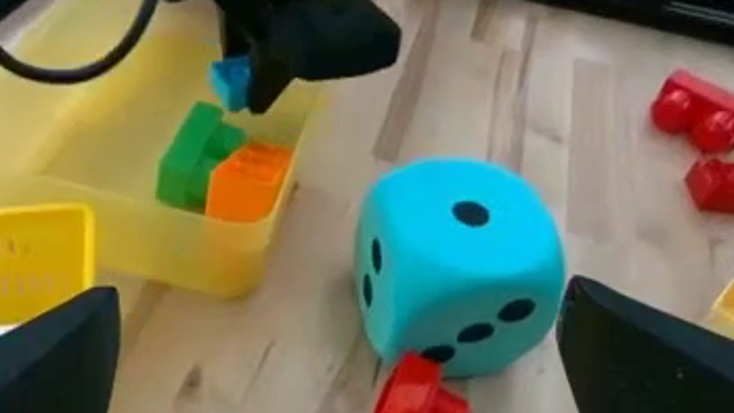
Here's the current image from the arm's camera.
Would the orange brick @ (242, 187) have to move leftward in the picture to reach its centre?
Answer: no
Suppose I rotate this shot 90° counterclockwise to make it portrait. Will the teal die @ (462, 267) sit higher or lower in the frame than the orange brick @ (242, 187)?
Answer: higher
